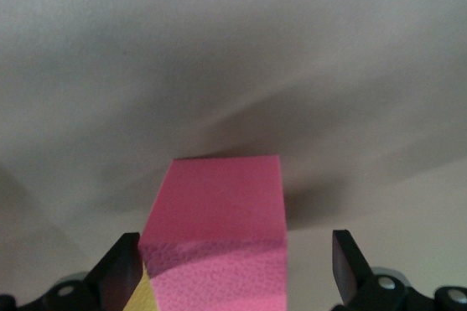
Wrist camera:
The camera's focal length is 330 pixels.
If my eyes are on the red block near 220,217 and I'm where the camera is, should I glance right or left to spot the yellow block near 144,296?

left

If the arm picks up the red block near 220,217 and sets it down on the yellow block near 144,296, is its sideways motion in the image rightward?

no

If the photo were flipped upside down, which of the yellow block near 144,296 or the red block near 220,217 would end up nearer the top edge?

the yellow block

